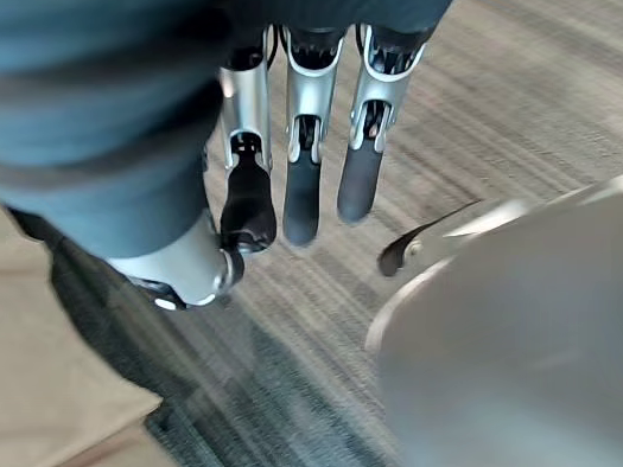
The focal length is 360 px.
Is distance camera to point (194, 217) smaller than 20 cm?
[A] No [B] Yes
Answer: B
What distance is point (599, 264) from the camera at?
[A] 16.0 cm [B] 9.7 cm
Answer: A
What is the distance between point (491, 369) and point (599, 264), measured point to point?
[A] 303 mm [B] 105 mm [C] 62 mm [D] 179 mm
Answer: C
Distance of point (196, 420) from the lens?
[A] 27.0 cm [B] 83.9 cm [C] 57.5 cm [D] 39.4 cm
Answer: C
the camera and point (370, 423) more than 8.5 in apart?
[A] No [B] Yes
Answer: B
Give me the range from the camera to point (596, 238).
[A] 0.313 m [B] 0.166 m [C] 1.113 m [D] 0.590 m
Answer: B
